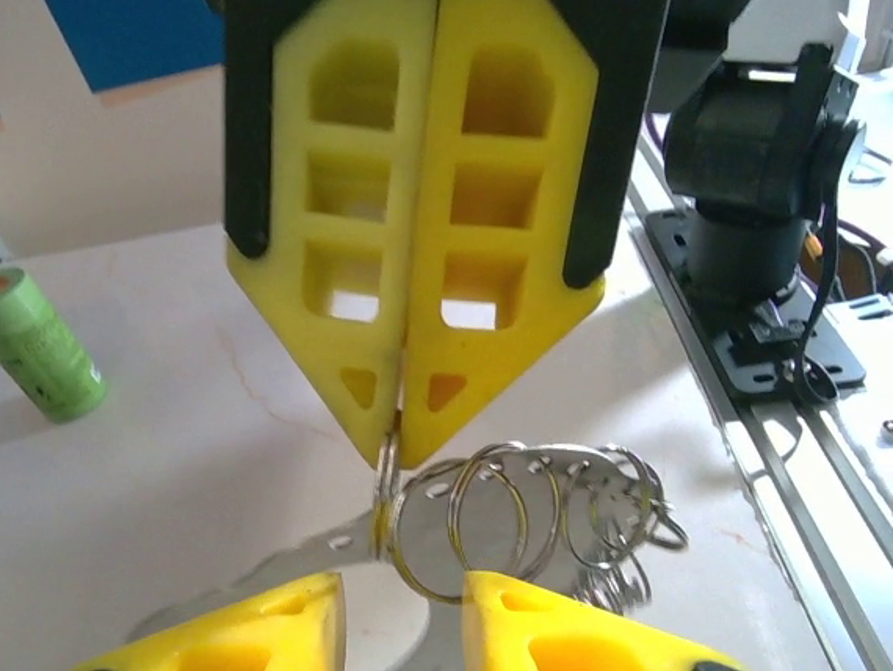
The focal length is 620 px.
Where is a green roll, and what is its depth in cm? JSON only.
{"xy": [3, 306], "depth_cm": 38.9}
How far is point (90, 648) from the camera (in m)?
0.32
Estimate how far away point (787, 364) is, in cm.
34.5
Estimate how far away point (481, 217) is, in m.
0.09
